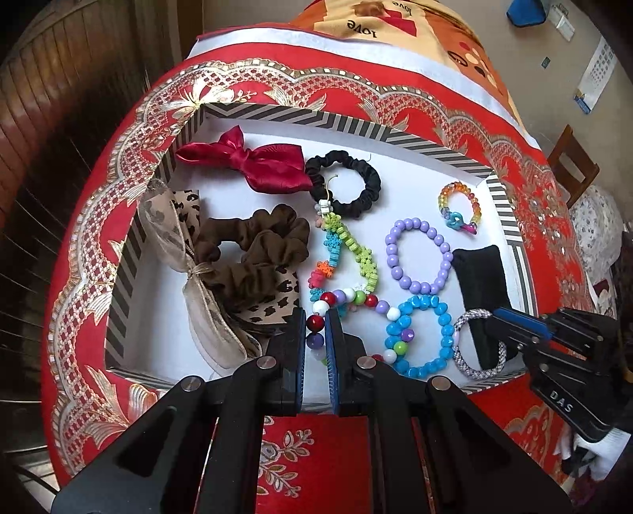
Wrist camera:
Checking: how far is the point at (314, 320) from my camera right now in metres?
0.127 metres.
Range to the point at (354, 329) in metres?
Around 0.158 metres.
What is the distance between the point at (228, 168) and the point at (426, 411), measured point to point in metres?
Looks like 0.211 metres.
